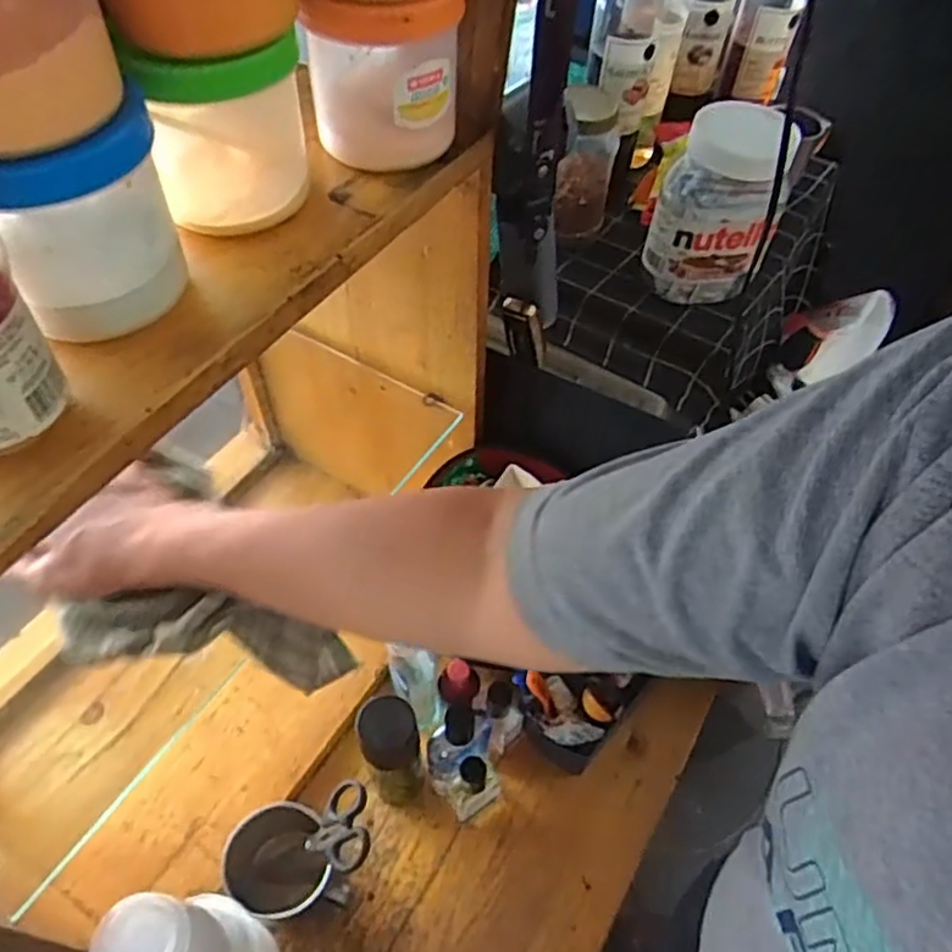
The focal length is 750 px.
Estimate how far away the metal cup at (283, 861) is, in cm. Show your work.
Endpoints: (277, 802), (277, 921)
Physical size ≈ 10.0 cm
Apparent size = 921 − 802 = 119 px
Distance = focal length × physical size / apparent size = 750 × 10.0 / 119 = 63.0 cm
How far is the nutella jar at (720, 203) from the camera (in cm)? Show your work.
Endpoints: (740, 102), (684, 305)
Physical size ≈ 17.9 cm
Apparent size = √((740 − 684)² + (305 − 102)²) = 211 px
Distance = focal length × physical size / apparent size = 750 × 17.9 / 211 = 63.6 cm
